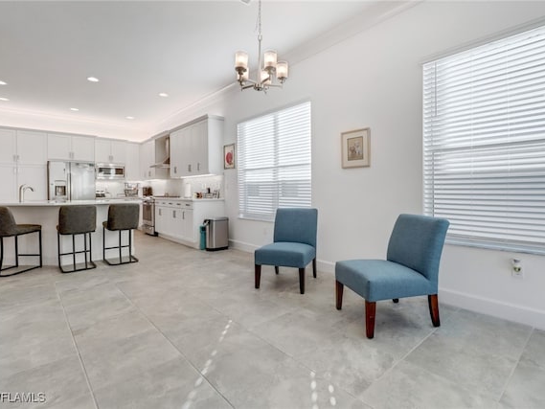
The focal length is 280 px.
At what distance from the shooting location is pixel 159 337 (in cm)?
219

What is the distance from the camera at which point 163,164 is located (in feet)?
24.5

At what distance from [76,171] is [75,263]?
429 cm

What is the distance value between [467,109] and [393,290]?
1882 mm

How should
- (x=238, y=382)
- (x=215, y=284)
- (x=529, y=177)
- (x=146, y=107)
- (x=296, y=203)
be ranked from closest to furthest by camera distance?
(x=238, y=382)
(x=529, y=177)
(x=215, y=284)
(x=296, y=203)
(x=146, y=107)

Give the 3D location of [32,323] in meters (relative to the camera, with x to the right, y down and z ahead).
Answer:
(-2.05, 1.02, 2.48)

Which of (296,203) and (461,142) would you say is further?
(296,203)

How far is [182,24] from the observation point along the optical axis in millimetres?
3466

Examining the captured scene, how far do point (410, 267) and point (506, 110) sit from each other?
1616mm

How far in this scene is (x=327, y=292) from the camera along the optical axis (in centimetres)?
307

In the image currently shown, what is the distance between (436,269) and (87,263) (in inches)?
189

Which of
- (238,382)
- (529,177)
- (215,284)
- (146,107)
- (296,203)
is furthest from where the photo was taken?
(146,107)

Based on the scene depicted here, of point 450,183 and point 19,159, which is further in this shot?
point 19,159

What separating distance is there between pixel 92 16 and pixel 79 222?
8.72 ft

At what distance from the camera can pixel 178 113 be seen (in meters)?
7.40

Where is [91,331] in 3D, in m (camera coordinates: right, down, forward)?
(-1.45, 1.03, 2.31)

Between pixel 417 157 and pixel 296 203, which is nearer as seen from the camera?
pixel 417 157

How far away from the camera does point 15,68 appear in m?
4.75

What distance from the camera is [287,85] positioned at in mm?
4337

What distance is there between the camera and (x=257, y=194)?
504 centimetres

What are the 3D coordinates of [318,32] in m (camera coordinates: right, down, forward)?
(0.62, -2.28, 3.64)

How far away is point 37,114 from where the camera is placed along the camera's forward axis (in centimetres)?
730

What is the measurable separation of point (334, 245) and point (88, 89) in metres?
5.66
